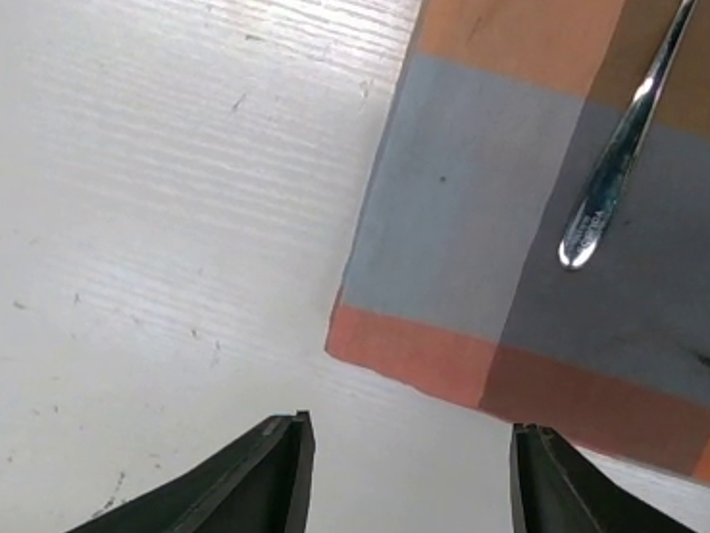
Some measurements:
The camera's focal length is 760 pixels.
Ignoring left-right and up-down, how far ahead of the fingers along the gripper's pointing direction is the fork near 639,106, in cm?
about 17.1 cm
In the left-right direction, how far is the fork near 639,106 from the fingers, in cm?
8.1 cm to the right
